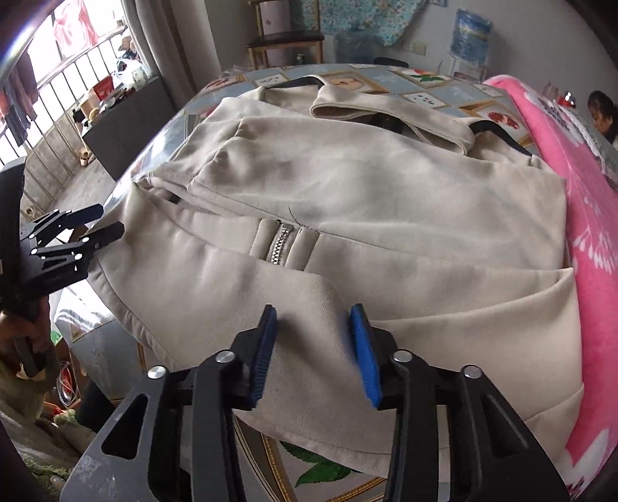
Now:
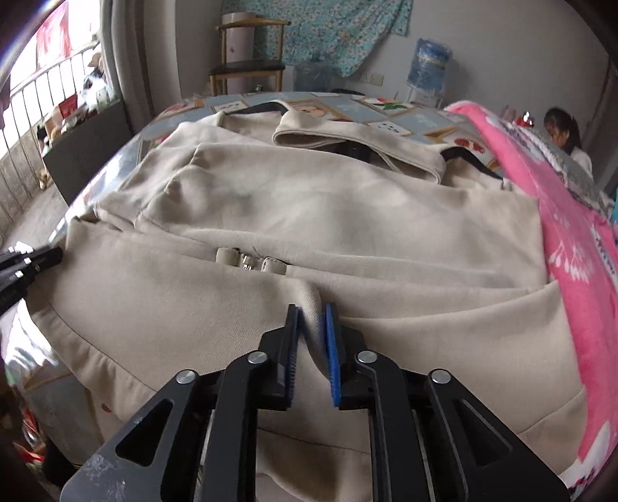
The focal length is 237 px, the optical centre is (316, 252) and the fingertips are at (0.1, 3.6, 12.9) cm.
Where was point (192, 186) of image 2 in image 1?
[238, 155]
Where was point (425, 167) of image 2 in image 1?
[452, 138]
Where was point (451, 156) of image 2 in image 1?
[481, 129]
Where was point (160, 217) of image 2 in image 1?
[210, 181]
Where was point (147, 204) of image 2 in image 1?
[198, 171]
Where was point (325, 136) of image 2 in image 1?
[358, 109]
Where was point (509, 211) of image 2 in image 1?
[534, 187]
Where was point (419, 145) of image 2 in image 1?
[448, 117]
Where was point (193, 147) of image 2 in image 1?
[237, 121]
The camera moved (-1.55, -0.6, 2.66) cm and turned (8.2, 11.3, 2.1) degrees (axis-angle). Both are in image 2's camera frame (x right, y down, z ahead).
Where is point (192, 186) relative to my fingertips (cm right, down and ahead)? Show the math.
In image 1: (238, 155)
Lens distortion: too large to triangulate
Depth ≈ 17.4 cm
Right of the camera ≈ -10.4 cm
Down from the camera ≈ -5.5 cm
Offset = (right, down, depth) − fingertips = (-10.4, -5.5, 17.4) − (0.1, 3.6, 12.9) = (-10.5, -9.1, 4.5) cm
Between the fingers? no
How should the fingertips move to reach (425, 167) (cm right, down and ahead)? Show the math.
In image 1: (452, 138)
Lens distortion: too large to triangulate
Depth ≈ 22.1 cm
Right of the camera ≈ 11.7 cm
Down from the camera ≈ -9.1 cm
Offset = (right, down, depth) − fingertips = (11.7, -9.1, 22.1) − (0.1, 3.6, 12.9) = (11.6, -12.7, 9.2) cm
Between the fingers? no
